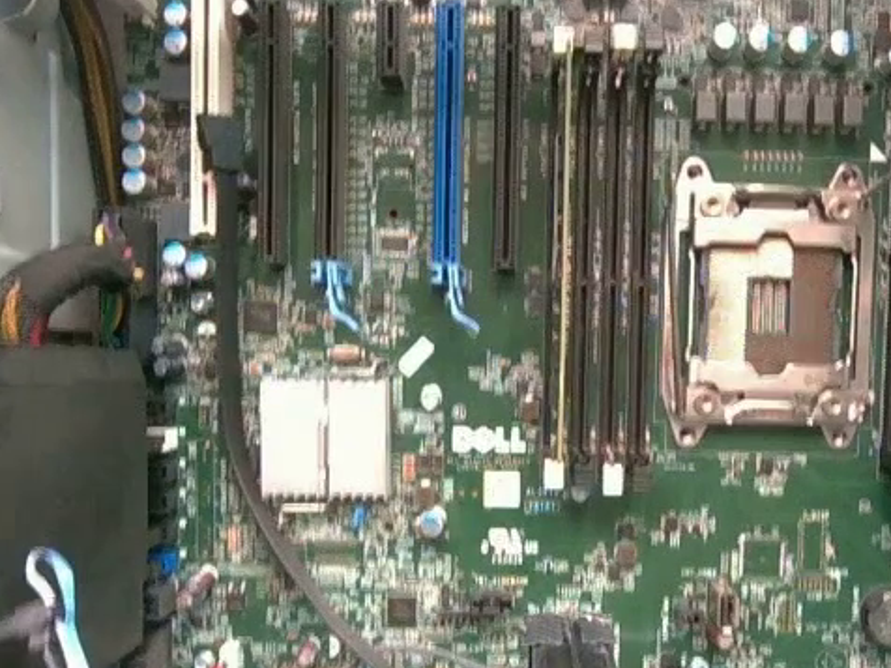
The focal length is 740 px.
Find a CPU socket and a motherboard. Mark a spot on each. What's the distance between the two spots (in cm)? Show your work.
CPU socket: pixel (768, 294), depth ~ 26.6 cm
Motherboard: pixel (605, 332), depth ~ 26.5 cm
Offset across the image ~ 6.1 cm
Depth offset = 26.6 - 26.5 = 0.1 cm
Distance = sqrt(offset across the image**2 + depth offset**2) = sqrt(6.1**2 + 0.1**2) = 6.1 cm
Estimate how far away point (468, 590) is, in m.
0.27
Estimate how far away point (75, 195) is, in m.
0.25
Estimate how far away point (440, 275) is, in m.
0.25
